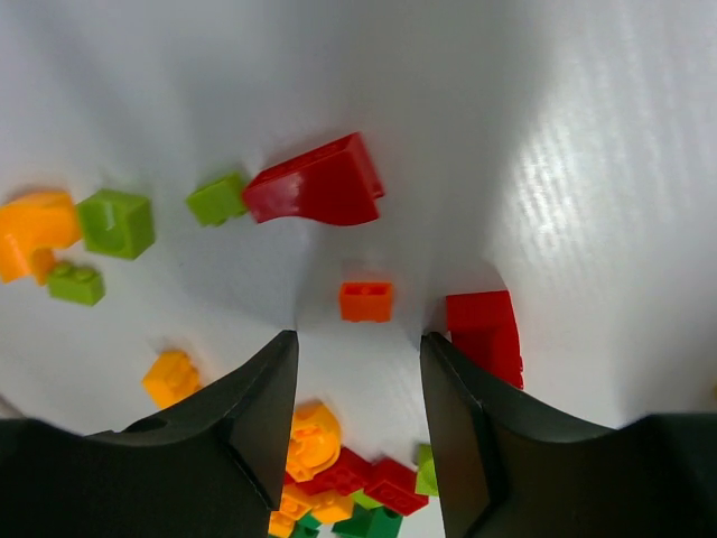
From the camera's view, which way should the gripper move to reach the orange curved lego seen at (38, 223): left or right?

left

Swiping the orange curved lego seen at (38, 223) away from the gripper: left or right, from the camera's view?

left

